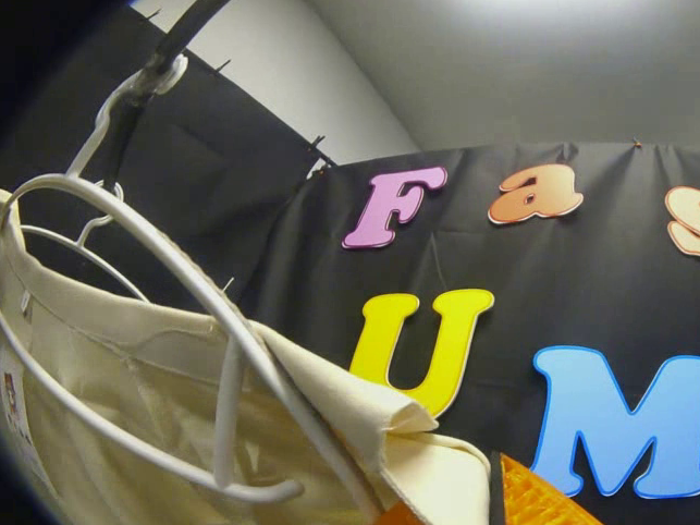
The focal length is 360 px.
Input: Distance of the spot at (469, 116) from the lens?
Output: 7 feet.
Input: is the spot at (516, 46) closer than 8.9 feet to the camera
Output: Yes.
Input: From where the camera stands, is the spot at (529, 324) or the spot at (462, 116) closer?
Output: The spot at (529, 324).
